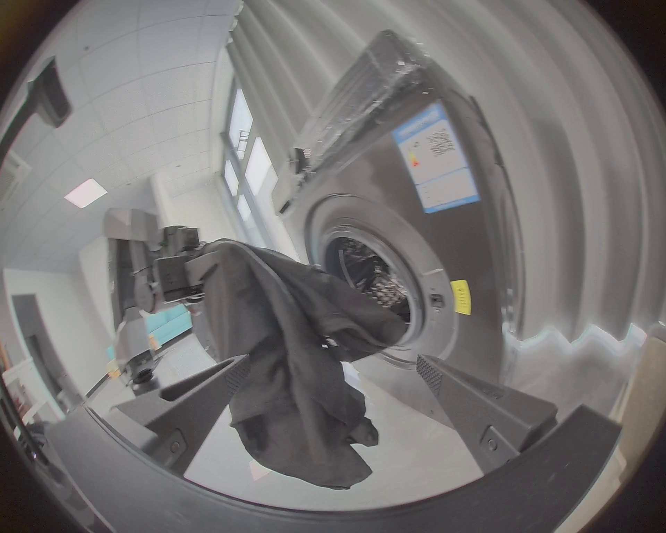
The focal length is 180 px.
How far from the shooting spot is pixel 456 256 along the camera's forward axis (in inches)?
7.73

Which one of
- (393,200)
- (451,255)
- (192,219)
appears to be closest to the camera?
(451,255)

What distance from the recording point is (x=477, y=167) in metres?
0.138

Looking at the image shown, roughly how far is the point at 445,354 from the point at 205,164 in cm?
428.5

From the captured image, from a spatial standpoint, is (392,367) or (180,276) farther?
(392,367)

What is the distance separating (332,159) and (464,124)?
0.204 m

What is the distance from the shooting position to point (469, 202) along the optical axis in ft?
0.515

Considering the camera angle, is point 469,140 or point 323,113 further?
point 323,113

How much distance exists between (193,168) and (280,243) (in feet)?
8.066

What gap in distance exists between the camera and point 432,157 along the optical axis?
164 millimetres

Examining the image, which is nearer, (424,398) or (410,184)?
(410,184)

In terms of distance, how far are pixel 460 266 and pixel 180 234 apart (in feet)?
1.194

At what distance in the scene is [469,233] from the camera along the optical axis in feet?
0.562

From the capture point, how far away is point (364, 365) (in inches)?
25.02

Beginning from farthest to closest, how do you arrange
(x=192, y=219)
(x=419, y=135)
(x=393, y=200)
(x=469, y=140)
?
(x=192, y=219) → (x=393, y=200) → (x=419, y=135) → (x=469, y=140)

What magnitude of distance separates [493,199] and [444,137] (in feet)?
0.276

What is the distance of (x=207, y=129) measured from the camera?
6.586 ft

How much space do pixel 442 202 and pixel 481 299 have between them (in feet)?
0.434

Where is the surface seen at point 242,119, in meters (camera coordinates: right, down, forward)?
(-1.119, -1.819, 1.710)

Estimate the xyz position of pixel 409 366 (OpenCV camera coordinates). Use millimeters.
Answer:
(191, 250, 391)

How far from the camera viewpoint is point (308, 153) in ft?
1.032

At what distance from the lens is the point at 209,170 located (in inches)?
119.37

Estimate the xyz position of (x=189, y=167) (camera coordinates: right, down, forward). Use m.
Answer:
(-2.705, -1.871, 2.575)
